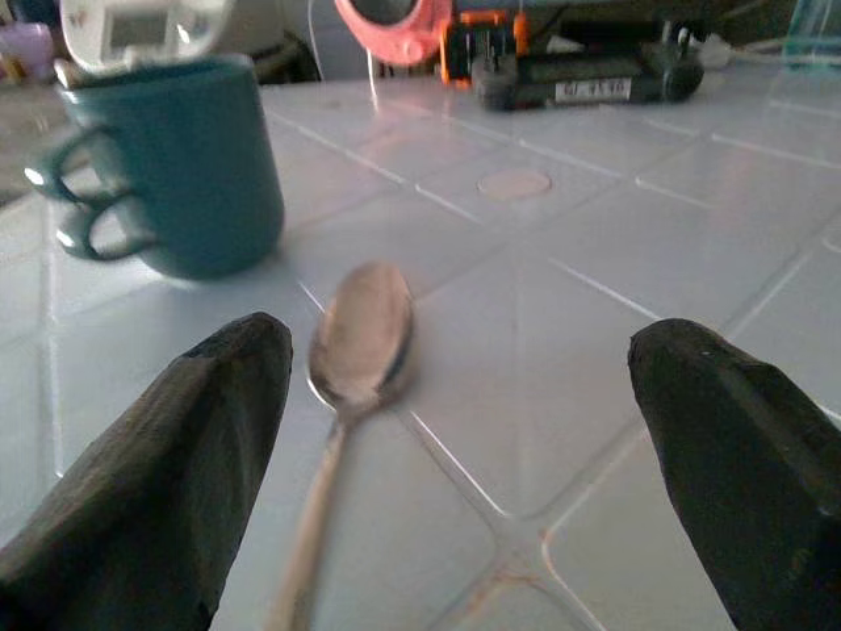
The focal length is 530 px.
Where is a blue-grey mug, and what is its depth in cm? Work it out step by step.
Location: (174, 137)
Edge pixels: (57, 199), (271, 152)
Size in pixels = √((271 − 57)² + (199 − 152)²) = 219 px
True size ≈ 8.7 cm
Depth = focal length × true size ÷ size in pixels = 530 × 8.7 ÷ 219 = 21.1 cm
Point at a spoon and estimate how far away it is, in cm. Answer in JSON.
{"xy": [363, 334], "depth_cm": 19.9}
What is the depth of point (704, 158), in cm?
33.7
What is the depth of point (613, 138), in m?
0.382
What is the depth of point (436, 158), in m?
0.382
